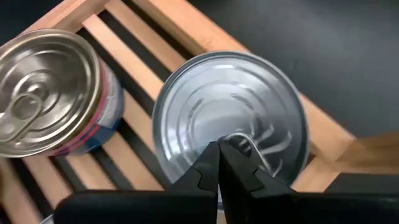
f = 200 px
<question>how far do I still have to push forward to be even with the red-and-blue-labelled tin at (46, 93)
Use a full sentence.</question>
<answer>The along-axis distance from the fingertips to the red-and-blue-labelled tin at (46, 93) works out to 0.03 m.</answer>
<question>Find the gripper displacement, left-right and up-down in the camera view, that aligns it with the red-and-blue-labelled tin at (46, 93). Use a full sentence.</question>
<answer>For the TCP to aim directly at the red-and-blue-labelled tin at (46, 93), the required in-plane correction is 0.11 m to the left and 0.02 m up.</answer>
